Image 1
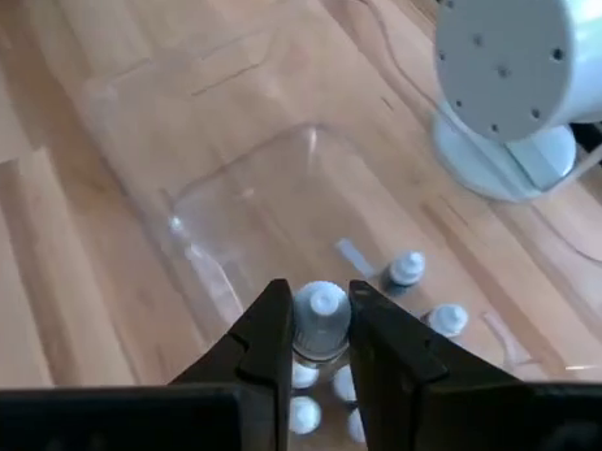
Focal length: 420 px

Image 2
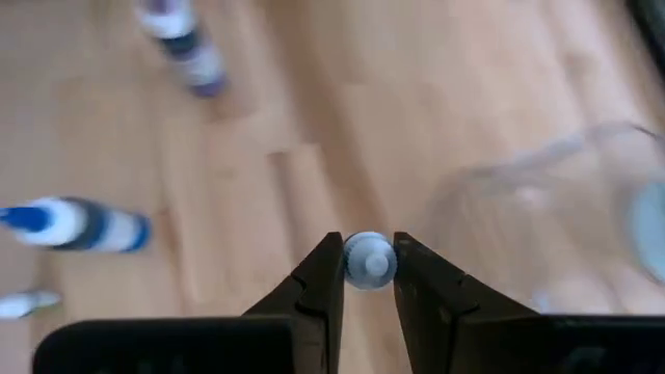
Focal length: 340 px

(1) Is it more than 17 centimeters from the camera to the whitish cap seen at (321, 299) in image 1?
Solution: Nope
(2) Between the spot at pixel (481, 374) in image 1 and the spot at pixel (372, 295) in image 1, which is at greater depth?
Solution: The spot at pixel (372, 295) in image 1
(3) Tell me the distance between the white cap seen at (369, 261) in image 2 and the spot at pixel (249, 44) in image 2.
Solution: 29.4 centimeters
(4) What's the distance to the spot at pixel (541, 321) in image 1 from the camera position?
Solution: 27.7 centimeters
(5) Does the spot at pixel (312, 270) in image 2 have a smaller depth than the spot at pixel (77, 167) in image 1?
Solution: Yep
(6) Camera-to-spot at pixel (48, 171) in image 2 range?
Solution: 28.7 centimeters
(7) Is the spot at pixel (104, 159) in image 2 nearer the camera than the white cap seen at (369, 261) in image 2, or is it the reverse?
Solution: The white cap seen at (369, 261) in image 2
